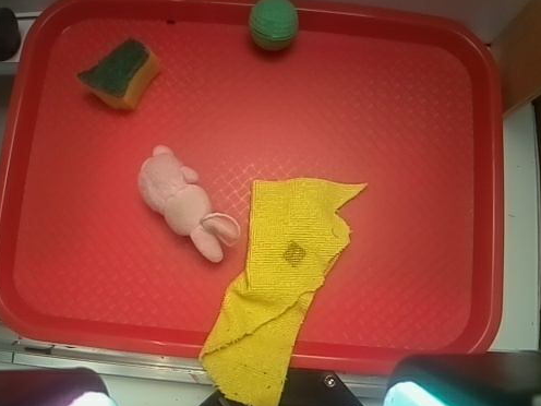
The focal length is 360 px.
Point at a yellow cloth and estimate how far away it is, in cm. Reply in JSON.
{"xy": [283, 274], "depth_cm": 29.2}
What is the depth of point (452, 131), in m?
0.311
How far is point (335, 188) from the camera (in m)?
0.302
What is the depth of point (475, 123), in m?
0.310
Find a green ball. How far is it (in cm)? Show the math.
Location: (274, 21)
Endpoints: (249, 23), (298, 23)
Apparent size = 298 - 249 = 49 px
True size: about 4.2 cm
Distance = focal length * true size / apparent size = 360 * 4.2 / 49 = 30.9 cm
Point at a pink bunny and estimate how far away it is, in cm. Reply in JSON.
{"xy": [180, 199], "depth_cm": 27.5}
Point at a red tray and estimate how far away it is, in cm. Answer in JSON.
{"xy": [419, 133], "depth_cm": 31.1}
